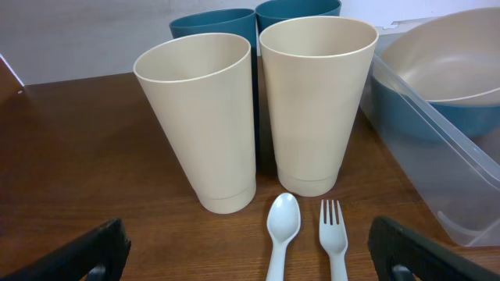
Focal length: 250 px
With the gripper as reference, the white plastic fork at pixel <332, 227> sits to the right.
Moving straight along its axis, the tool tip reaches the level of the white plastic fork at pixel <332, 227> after 11.4 centimetres.
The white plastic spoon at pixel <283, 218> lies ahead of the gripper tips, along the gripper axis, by 12.6 centimetres.
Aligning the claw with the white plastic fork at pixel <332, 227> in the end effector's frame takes 8.0 centimetres right and 11.3 centimetres down.
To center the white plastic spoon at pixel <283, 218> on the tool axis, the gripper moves 3.4 centimetres right and 11.1 centimetres down.
